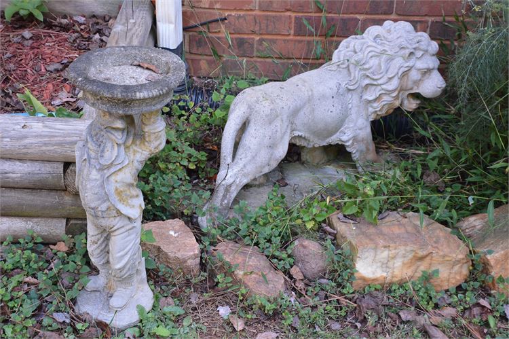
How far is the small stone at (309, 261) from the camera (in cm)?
334.0
